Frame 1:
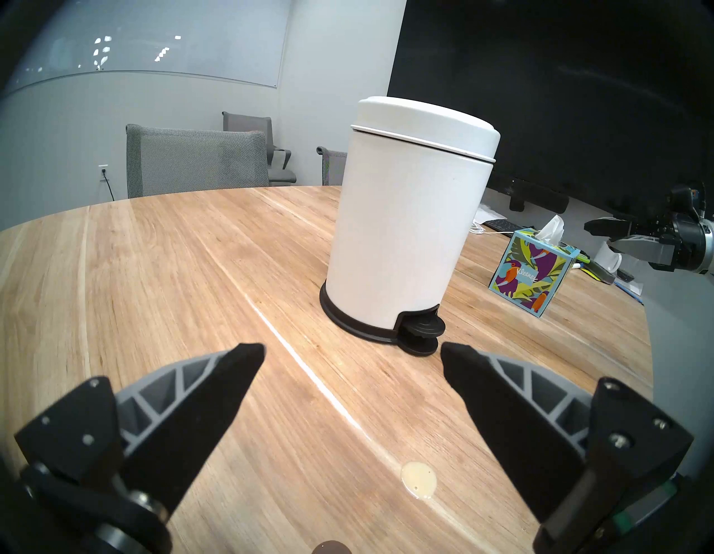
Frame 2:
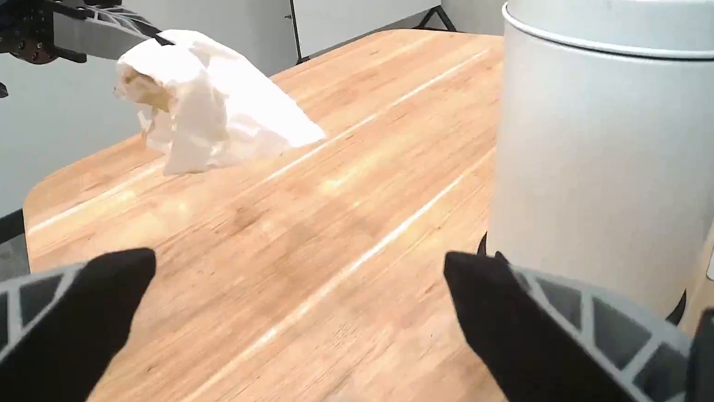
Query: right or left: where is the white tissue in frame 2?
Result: Left
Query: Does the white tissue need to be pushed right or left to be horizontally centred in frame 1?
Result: Left
